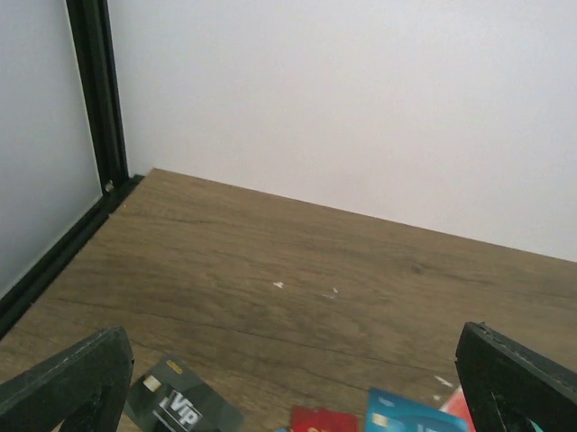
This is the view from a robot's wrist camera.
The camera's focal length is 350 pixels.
[request] From the camera's view, to catch the blue card at (391, 413) before it topples sideways into the black VIP card at (169, 398), put the support on its left or right side?
[reply] left
[request] Turning the picture 90 degrees anticlockwise into portrait, which half would hold the black VIP card at (169, 398), the bottom or top?
[reply] bottom
